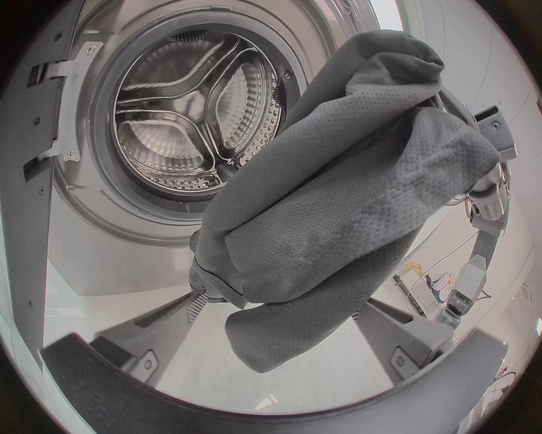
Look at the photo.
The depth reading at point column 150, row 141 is 31.1 cm.
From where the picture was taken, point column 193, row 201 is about 28.6 cm away.
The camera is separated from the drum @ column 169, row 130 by 33.9 cm.
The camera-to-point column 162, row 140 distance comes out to 33.8 cm.
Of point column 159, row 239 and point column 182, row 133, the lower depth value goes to point column 159, row 239.
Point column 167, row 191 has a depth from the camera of 24.6 cm.
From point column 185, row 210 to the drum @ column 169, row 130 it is 29.2 cm.
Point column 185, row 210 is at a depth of 24.6 cm.
